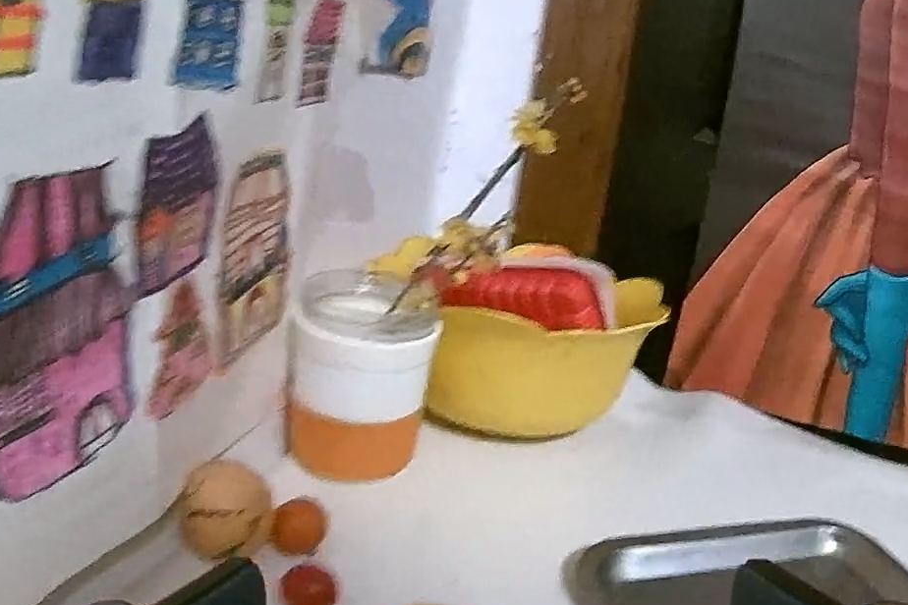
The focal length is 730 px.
Q1. Suppose a fan blew on the tray at (647,596) from the side that faces away from the centre of the picture. Which way would it get pushed, left or right?
Options: right | left
A1. left

Q2. Is there more horizontal room between the tray at (647,596) and the right edge of the photo than between it and the left edge?
Options: no | yes
A2. no

Q3. To move the red fruit at (308,587) toward the middle of the image, do I slide it right or left?
Options: left | right
A3. right

Q4. For a loop over y counting down from height-1 in top-left-origin pixel coordinates, which is reached first, the red fruit at (308,587) or the jar at (357,357)?
Options: the jar | the red fruit
A4. the red fruit

